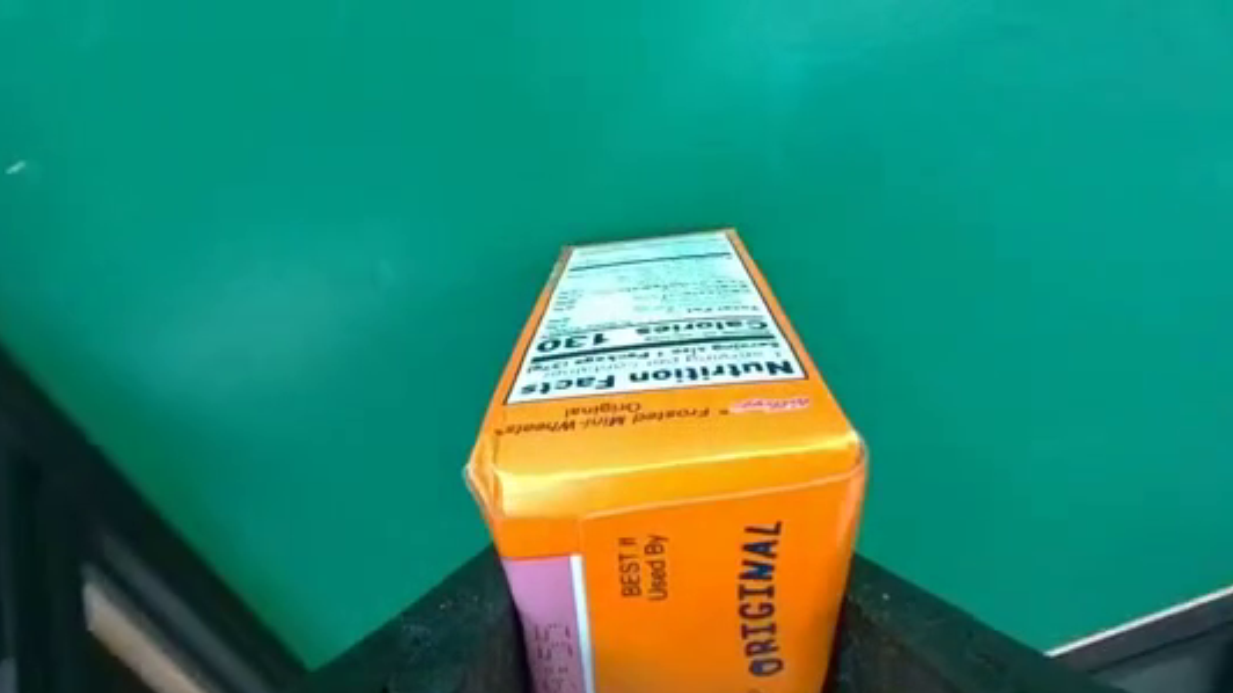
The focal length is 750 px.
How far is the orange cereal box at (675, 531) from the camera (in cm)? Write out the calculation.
Actual size ≈ 3.6 cm
Edges: (490, 531), (854, 531)
Size in the image = 854 − 490 = 364 px
Depth = focal length × actual size ÷ size in the image = 750 × 3.6 ÷ 364 = 7.4 cm
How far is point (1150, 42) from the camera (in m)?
0.172
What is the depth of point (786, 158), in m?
0.182
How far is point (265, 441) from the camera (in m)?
0.218
